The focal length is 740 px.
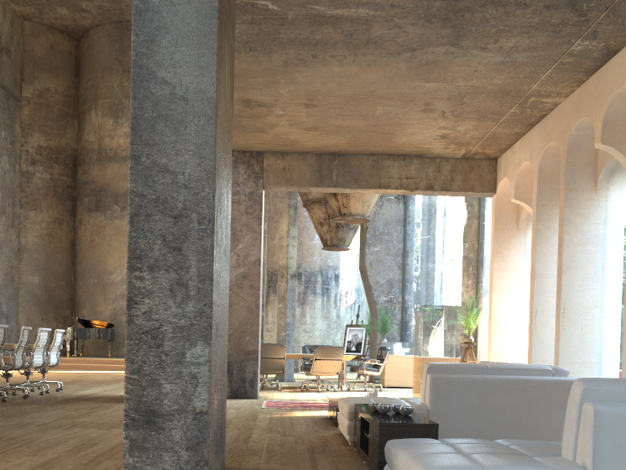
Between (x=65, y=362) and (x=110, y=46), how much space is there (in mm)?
10837

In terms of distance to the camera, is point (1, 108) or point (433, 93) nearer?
point (433, 93)

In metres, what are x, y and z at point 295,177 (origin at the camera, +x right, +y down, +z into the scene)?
(-0.27, -0.87, 11.79)

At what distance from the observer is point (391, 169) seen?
11873 mm

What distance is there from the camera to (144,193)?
388 centimetres

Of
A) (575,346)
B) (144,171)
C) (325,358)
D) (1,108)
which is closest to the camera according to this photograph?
(144,171)

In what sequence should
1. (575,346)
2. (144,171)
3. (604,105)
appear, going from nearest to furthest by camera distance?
(144,171) → (604,105) → (575,346)

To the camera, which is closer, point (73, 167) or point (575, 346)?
point (575, 346)

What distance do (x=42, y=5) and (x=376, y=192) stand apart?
1754 centimetres

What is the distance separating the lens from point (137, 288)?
12.5ft

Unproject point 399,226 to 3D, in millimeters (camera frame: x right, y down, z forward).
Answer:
(2095, -191, 18318)

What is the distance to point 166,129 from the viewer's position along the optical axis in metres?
3.94

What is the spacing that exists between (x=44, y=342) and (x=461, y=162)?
706cm

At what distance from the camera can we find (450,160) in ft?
39.1

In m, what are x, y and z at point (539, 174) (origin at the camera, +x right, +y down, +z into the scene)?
(2.96, -0.77, 10.00)

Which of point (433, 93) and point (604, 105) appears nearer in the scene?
point (604, 105)

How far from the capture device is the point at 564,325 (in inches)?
344

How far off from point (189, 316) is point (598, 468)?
2.08m

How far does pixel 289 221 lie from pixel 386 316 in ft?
10.6

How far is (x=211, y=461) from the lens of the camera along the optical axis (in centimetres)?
384

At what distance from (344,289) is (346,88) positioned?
1685cm

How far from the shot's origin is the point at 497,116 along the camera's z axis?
990 cm

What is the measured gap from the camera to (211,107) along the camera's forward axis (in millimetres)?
3961
